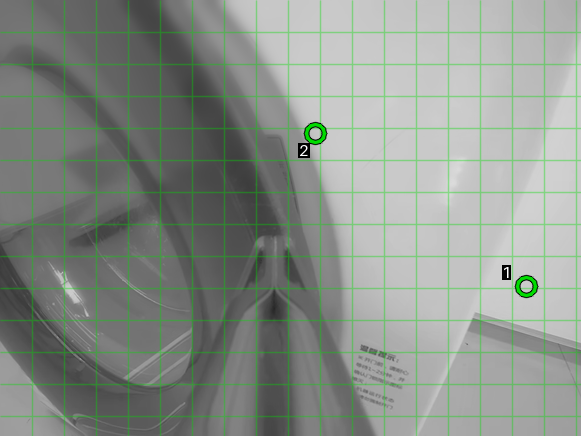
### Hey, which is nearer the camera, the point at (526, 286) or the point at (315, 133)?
the point at (315, 133)

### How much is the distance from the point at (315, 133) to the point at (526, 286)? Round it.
approximately 78 centimetres

